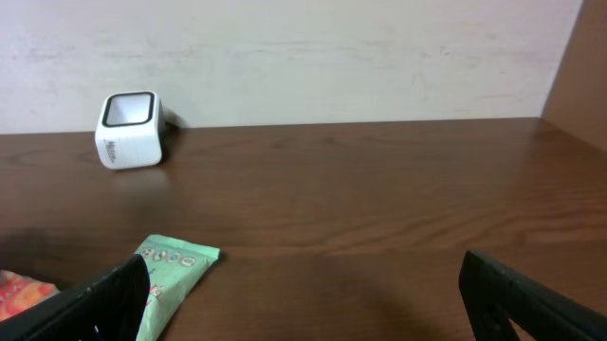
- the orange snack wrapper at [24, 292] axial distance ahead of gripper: 11.0 cm.
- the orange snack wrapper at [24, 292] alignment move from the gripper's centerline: Left: 22.4 cm, down: 12.2 cm.
